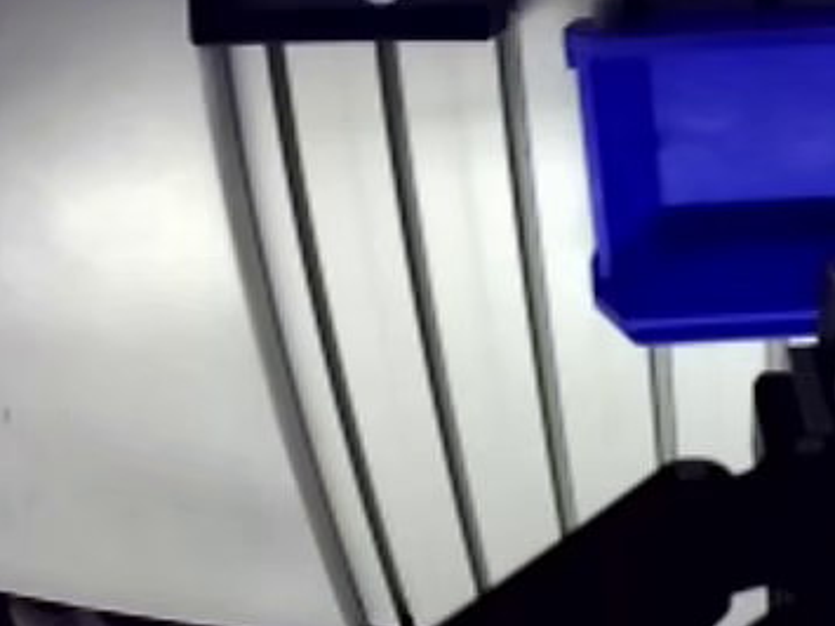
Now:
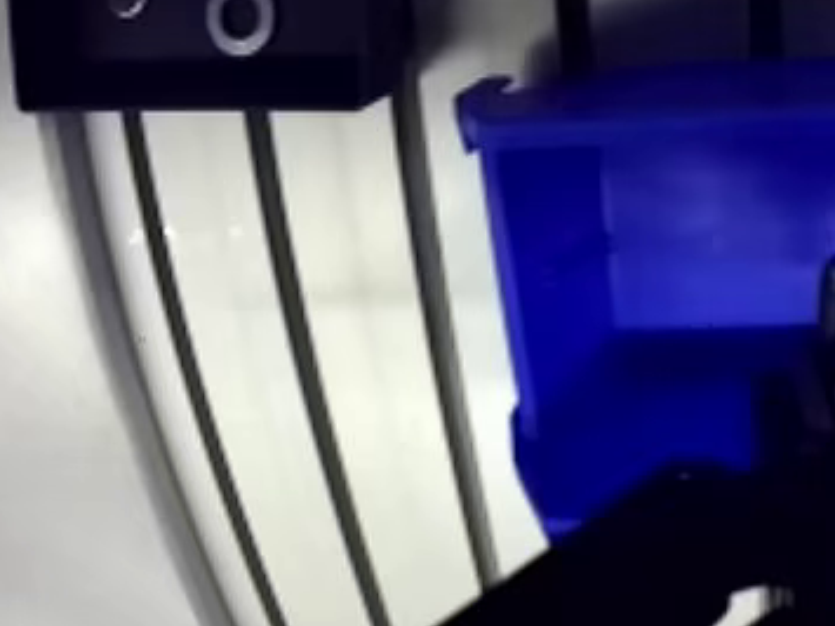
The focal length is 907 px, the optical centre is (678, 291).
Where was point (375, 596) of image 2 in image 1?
[452, 449]
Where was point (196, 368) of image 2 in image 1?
[314, 258]
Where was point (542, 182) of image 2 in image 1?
[616, 92]
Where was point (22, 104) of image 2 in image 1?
[194, 39]
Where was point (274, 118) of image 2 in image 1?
[401, 54]
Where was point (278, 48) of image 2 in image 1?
out of view
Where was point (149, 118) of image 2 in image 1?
[292, 55]
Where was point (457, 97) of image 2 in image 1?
[565, 29]
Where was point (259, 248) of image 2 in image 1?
[382, 154]
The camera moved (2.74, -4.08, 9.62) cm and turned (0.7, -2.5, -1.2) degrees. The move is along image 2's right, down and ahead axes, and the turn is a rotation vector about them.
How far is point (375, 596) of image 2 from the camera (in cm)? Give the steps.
Same point in image 1: (452, 449)
Lens distortion: too large to triangulate
Estimated depth: about 32.3 cm
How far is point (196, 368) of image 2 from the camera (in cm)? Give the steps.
Same point in image 1: (314, 258)
Lens distortion: too large to triangulate
Estimated depth: about 28.7 cm
